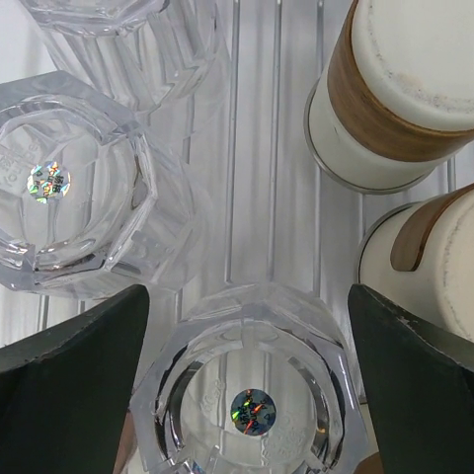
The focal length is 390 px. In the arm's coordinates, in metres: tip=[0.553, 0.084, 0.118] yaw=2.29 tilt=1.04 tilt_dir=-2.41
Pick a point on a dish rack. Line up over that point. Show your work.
Dish rack: pixel (289, 227)
Where the gripper would land: (252, 297)
Offset right in the picture ≈ 0.023 m
Offset up in the picture ≈ 0.044 m
Picture right, in the arm's axes = (cos(yaw), sin(yaw)) = (cos(2.29), sin(2.29)) = (-0.659, 0.752)
Picture up, in the arm's axes = (-sin(yaw), cos(yaw)) = (-0.752, -0.659)
Move = offset right · picture right + offset up · picture up = 0.023 · (-0.659, 0.752) + 0.044 · (-0.752, -0.659) = (-0.048, -0.012) m
Goal = tip + move = (0.553, 0.084) + (-0.048, -0.012) = (0.505, 0.072) m
Distance to move = √((-0.048)² + (-0.012)²) = 0.049 m
Lined up before moving (within 0.02 m)? 0.049 ≥ 0.02, so no
